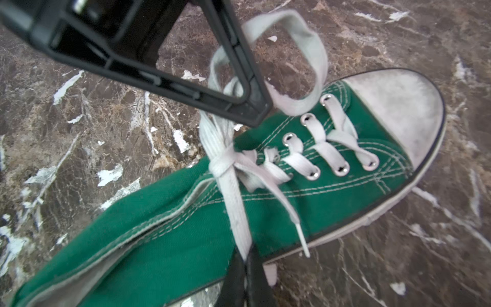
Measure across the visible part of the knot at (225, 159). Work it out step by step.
Real size ≈ 1.6 cm
Endpoints: (210, 172), (235, 152)
Size in pixels = sqrt((235 - 210)^2 + (172 - 152)^2) = 32 px
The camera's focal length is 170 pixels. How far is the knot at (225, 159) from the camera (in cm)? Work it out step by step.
Depth = focal length * real size / size in pixels = 170 * 1.6 / 32 = 8.5 cm
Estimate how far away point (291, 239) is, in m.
0.102
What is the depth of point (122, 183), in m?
0.150
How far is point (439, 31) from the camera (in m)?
0.181
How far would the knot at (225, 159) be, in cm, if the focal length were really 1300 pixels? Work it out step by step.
Depth = focal length * real size / size in pixels = 1300 * 1.6 / 32 = 65.0 cm
